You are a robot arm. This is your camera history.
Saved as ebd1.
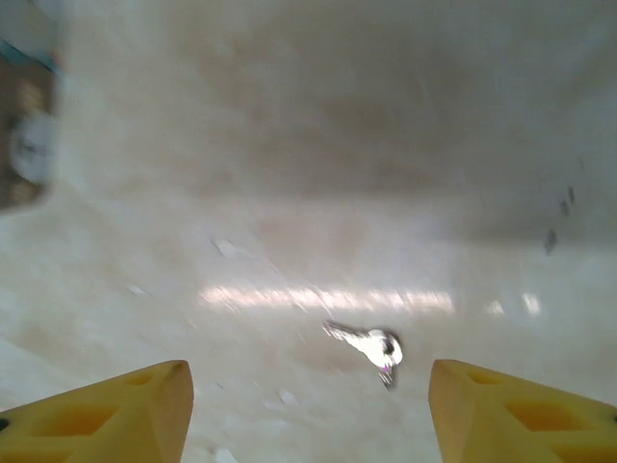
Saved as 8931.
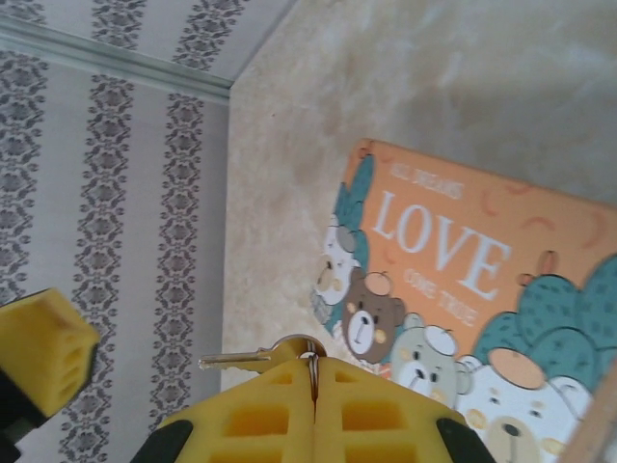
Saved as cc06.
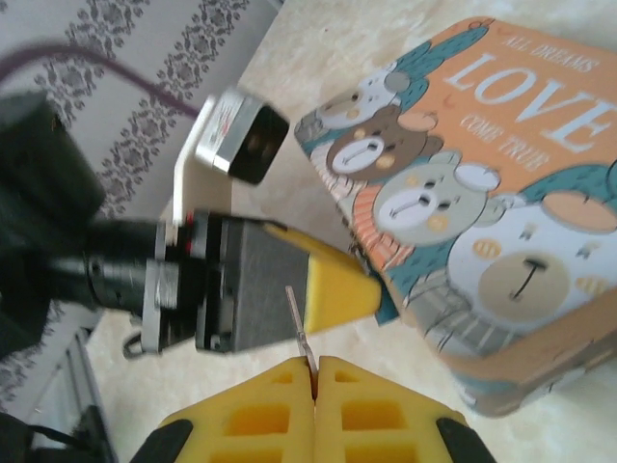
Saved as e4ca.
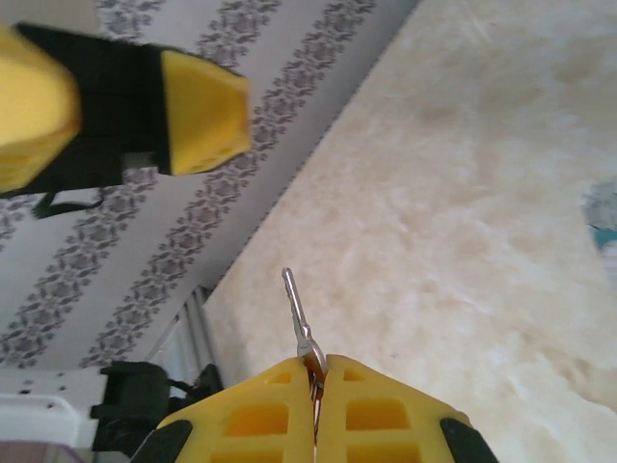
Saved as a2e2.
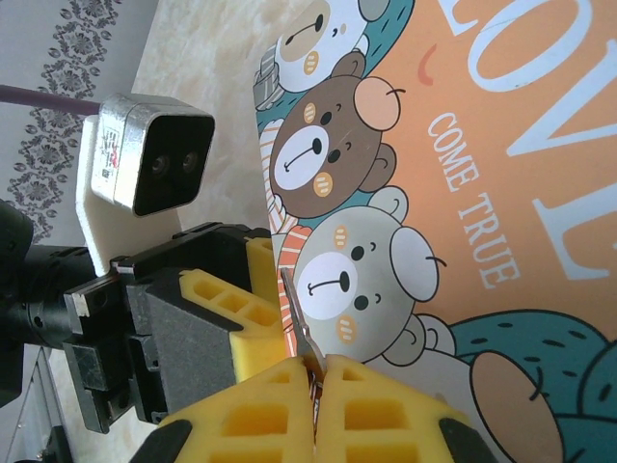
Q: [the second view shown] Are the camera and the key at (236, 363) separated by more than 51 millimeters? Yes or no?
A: Yes.
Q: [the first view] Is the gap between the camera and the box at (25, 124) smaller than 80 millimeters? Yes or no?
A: No.
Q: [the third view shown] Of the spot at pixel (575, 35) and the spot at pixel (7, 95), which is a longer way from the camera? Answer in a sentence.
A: That would be the spot at pixel (575, 35).
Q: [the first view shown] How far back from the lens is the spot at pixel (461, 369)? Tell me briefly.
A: Somewhere near 82 millimeters.
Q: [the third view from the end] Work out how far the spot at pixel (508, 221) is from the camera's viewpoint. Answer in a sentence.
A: The camera is 128 millimeters from the spot at pixel (508, 221).
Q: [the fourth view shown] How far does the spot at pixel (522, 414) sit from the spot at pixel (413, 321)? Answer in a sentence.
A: That's roughly 113 millimeters.
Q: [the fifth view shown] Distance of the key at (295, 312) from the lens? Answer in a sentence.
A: I'd estimate 112 millimeters.
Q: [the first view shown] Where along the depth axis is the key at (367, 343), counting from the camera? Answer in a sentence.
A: The key at (367, 343) sits about 149 millimeters away.
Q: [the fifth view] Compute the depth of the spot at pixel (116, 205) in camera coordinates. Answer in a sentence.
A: It's about 145 millimeters away.
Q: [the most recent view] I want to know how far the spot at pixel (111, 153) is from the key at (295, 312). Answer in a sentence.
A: I get 91 millimeters.
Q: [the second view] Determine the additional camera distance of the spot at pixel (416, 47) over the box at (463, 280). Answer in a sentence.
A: The spot at pixel (416, 47) is farther by 137 millimeters.
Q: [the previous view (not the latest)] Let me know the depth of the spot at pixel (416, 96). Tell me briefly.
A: 505 millimeters, roughly.
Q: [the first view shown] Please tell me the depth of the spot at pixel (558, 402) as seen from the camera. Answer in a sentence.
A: The spot at pixel (558, 402) sits about 69 millimeters away.
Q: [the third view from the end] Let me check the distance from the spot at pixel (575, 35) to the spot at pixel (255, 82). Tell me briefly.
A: ~452 millimeters
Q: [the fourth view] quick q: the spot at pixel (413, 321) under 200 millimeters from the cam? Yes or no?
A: No.
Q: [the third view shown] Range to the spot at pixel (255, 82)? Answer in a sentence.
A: It's roughly 602 millimeters from the lens.
